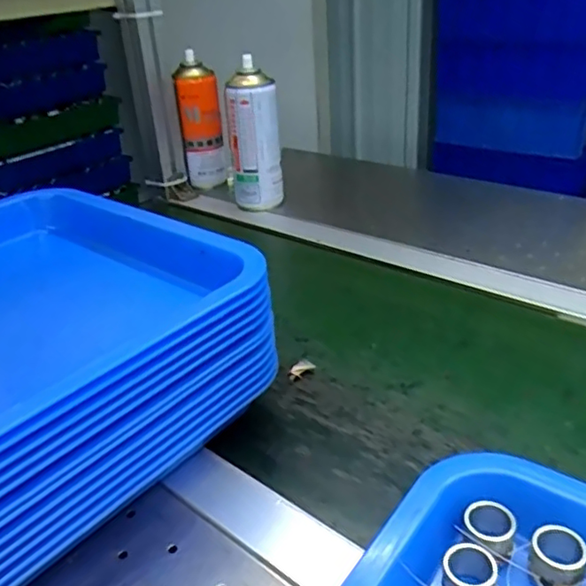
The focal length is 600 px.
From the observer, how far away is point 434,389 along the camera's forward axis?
1.482ft

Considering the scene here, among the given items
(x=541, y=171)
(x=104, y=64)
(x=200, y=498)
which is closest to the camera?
(x=200, y=498)

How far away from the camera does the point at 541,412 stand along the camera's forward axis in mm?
420

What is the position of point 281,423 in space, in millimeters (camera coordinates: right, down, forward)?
(-9, 93, 429)

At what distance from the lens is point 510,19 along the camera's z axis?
1602 millimetres

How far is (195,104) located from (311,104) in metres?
1.126

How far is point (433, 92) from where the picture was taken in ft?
6.201

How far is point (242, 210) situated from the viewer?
77.1 cm

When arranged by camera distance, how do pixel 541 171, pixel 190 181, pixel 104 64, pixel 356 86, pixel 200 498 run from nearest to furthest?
pixel 200 498, pixel 190 181, pixel 104 64, pixel 541 171, pixel 356 86

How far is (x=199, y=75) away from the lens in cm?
80.1

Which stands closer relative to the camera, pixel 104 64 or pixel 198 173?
pixel 198 173

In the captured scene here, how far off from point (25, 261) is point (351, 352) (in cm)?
30.0

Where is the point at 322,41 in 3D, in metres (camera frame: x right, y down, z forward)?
(0.088, -0.750, 1.793)

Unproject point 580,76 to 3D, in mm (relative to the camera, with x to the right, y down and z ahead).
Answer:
(735, -554, 1541)

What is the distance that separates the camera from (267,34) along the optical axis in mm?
1802

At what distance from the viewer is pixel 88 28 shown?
156.1cm

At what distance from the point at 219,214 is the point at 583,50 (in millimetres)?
1218

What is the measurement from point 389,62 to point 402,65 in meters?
0.046

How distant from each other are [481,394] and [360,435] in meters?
0.099

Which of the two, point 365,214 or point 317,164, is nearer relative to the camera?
point 317,164

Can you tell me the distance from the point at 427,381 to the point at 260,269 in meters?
0.170

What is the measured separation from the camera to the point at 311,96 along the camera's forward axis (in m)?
1.863
